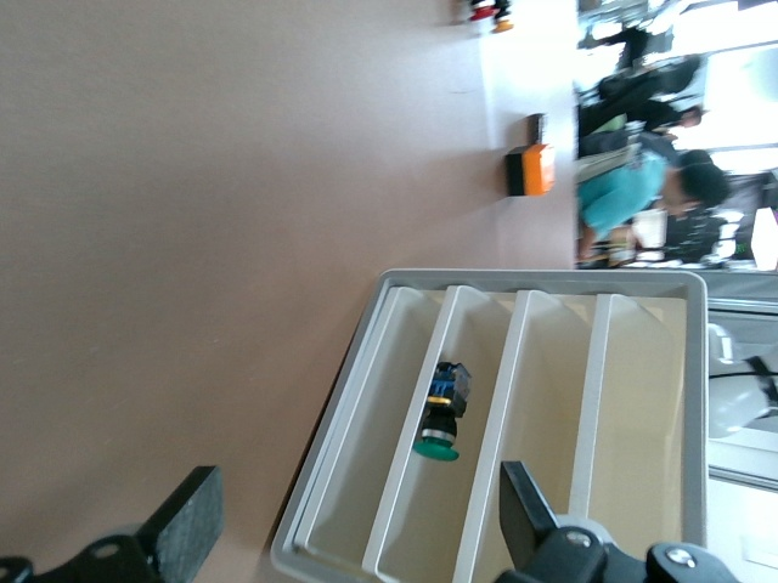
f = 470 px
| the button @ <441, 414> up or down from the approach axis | down |
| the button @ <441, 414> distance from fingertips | 234 mm |
